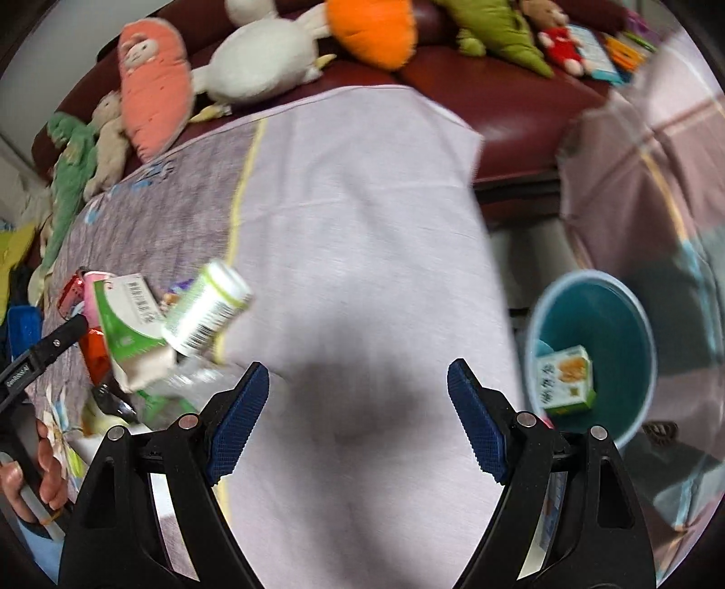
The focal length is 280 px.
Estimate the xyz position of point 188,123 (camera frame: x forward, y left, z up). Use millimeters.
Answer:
(587, 493, 490)

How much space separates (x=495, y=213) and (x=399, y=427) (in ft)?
1.938

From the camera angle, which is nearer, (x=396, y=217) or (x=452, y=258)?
(x=452, y=258)

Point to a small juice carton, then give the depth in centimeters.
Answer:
[567,380], 32.6 centimeters

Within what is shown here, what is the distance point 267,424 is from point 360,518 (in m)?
0.112

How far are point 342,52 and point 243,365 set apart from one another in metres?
0.805

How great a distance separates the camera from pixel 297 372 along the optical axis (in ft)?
0.726

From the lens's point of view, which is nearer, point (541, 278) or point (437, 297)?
point (437, 297)

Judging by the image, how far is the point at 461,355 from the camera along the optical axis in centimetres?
20.5

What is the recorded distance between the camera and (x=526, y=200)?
0.558m

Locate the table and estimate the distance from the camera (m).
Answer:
(363, 226), 0.263 m

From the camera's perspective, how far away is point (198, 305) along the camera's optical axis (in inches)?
8.34

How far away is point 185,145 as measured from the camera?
1.324 ft

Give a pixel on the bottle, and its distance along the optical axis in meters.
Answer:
(206, 312), 0.214 meters

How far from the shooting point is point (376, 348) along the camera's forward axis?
21.9 cm

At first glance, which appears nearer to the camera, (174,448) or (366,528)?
(174,448)

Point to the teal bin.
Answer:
(635, 317)

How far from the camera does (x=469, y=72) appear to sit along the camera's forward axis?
18.89 inches

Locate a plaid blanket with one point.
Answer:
(657, 181)

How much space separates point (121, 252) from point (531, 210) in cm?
88.9

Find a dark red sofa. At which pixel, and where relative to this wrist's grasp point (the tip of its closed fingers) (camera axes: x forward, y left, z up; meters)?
(499, 95), offset (0.306, -0.303, 0.462)

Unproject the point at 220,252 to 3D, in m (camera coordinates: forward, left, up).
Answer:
(0.286, 0.157, 0.045)

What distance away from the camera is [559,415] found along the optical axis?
0.334 meters
